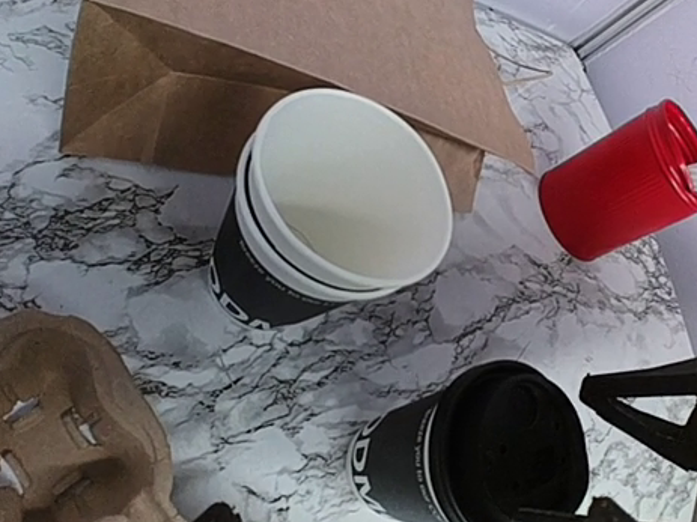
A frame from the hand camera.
The surface at x=479, y=339 lies at roughly 36.9 cm from the camera.
Between the surface at x=0, y=238 and the surface at x=577, y=221, the one closer to the camera is the surface at x=0, y=238.
The camera is separated from the surface at x=97, y=81 by 22.5 cm.
